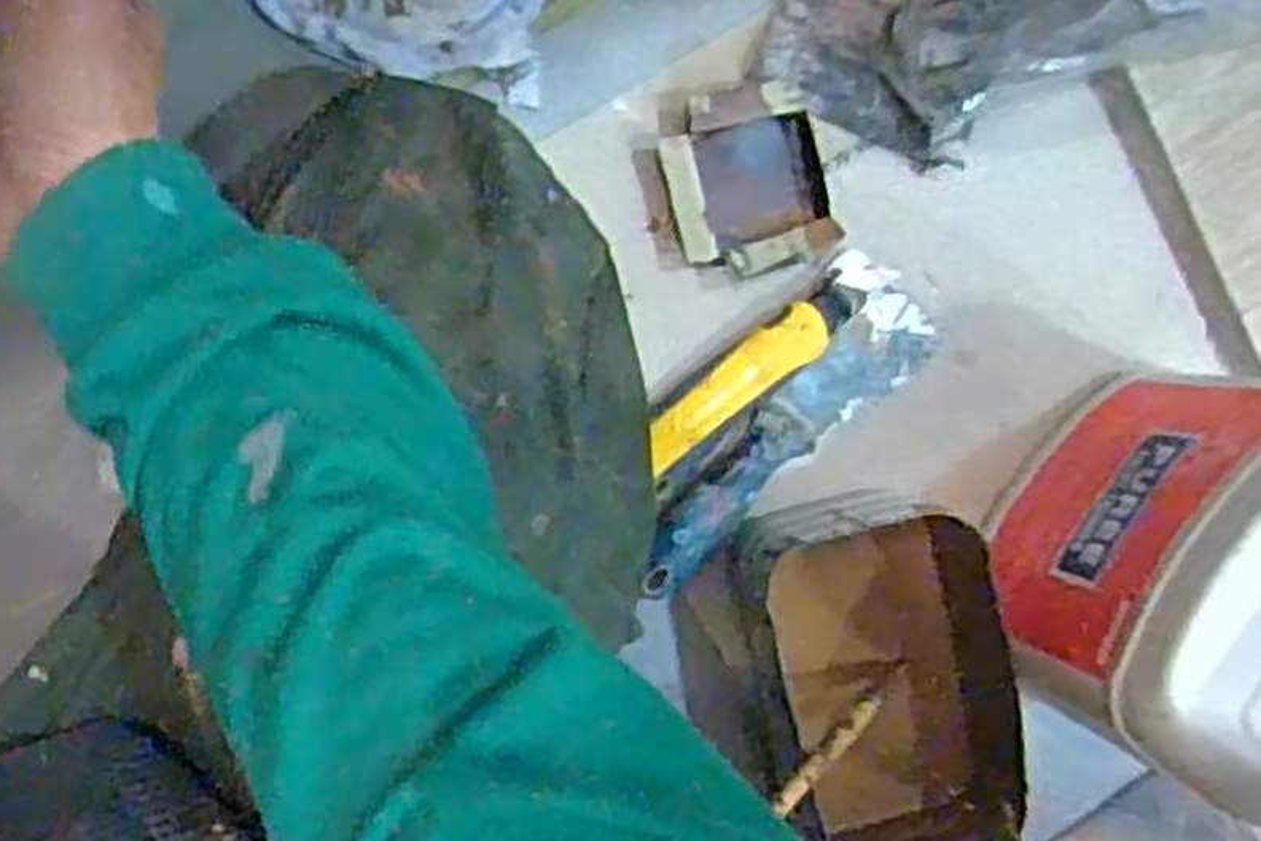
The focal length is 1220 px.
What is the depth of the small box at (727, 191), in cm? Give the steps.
Endpoints: (708, 91), (761, 275)
Physical size ≈ 9.7 cm
Size in pixels = √((761 − 708)² + (275 − 91)²) = 191 px
Depth = focal length × physical size / size in pixels = 1220 × 9.7 / 191 = 62.0 cm
